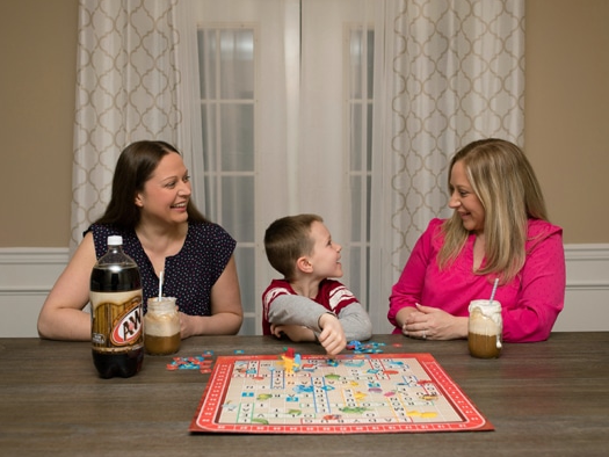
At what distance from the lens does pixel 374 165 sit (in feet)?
10.5

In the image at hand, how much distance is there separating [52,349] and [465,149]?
133cm

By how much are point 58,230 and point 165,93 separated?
33.9 inches

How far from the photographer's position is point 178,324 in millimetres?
1583

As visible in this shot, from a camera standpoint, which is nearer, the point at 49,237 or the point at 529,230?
the point at 529,230

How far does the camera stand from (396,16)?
3138 millimetres

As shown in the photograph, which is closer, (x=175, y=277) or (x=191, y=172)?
(x=175, y=277)

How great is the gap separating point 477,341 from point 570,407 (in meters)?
0.34

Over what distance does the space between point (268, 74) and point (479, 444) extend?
2.45m

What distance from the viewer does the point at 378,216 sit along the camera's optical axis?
127 inches

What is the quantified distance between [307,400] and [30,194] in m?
2.49

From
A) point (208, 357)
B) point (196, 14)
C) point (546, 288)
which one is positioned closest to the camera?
point (208, 357)

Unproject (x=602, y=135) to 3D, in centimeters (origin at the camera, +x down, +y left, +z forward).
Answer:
(-46, -148, 329)

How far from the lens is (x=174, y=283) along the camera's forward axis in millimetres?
2106

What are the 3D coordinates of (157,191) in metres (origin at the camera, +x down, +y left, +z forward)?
(-0.11, 0.45, 2.05)

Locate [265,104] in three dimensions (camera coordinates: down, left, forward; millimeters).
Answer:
(-594, 189, 3209)

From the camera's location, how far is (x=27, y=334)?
3.32 m

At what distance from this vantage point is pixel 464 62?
318 cm

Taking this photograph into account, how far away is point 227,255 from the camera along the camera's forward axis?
7.19ft

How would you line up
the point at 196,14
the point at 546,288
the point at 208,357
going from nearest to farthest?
the point at 208,357 < the point at 546,288 < the point at 196,14

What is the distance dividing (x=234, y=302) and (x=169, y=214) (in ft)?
1.17

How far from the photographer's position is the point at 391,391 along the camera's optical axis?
1.28 metres

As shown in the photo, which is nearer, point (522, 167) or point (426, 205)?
point (522, 167)
